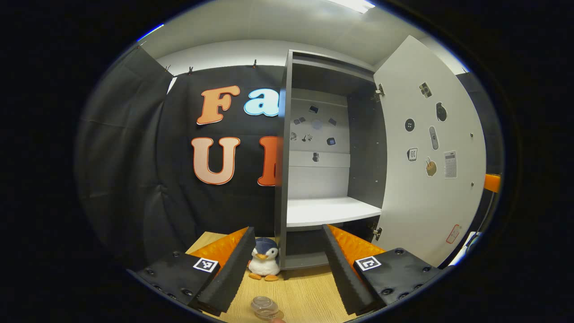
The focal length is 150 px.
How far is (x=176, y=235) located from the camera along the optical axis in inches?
26.06

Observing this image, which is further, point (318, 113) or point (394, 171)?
point (318, 113)

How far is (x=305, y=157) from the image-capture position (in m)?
0.657

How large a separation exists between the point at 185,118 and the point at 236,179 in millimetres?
588

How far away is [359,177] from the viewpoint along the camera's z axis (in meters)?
0.587

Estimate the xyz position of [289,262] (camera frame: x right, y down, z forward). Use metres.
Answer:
(0.016, 0.388, 0.387)

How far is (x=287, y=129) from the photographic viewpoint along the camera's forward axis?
1.152 feet

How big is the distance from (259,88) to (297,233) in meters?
1.003

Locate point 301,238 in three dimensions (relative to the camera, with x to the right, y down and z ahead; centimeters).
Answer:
(6.9, 37.5, 54.8)

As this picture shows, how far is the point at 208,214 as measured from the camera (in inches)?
29.35

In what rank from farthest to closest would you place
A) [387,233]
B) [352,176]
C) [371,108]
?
[352,176] > [371,108] > [387,233]

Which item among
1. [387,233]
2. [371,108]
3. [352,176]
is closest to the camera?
[387,233]

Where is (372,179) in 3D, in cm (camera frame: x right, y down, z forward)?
(35.1, 7.2, 49.7)

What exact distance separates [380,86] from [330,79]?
8.64 inches

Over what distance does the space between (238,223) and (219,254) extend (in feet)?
2.607

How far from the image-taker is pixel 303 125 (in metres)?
0.675

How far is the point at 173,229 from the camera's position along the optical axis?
2.173ft

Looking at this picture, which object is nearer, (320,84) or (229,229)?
(320,84)

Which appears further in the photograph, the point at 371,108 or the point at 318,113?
the point at 318,113

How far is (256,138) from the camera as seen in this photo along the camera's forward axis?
78.6cm

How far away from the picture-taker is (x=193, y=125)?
2.472ft

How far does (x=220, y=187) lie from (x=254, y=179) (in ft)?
0.681

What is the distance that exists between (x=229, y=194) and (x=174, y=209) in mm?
449
